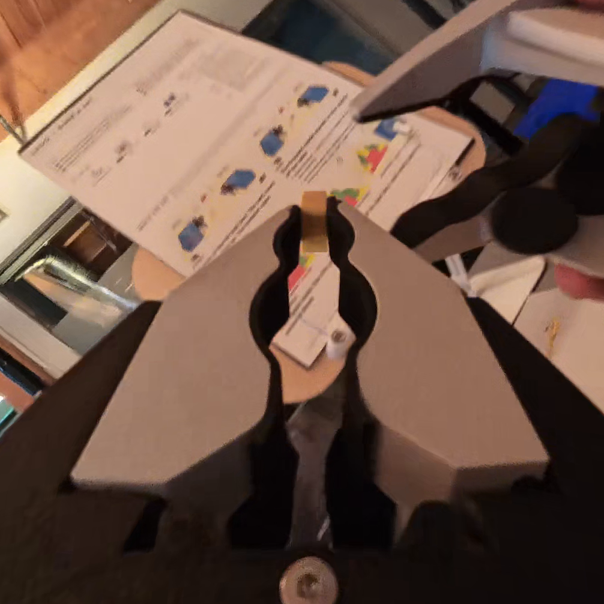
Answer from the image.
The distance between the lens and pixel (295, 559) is 5.5 cm.
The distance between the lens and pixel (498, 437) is 7.0 cm.
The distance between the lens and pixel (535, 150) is 16.4 cm.
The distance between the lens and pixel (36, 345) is 359.4 cm.
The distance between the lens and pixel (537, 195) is 15.1 cm.
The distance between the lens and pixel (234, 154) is 51.0 cm.
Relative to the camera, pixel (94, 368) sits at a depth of 8.3 cm.
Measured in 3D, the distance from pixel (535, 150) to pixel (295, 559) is 16.0 cm.
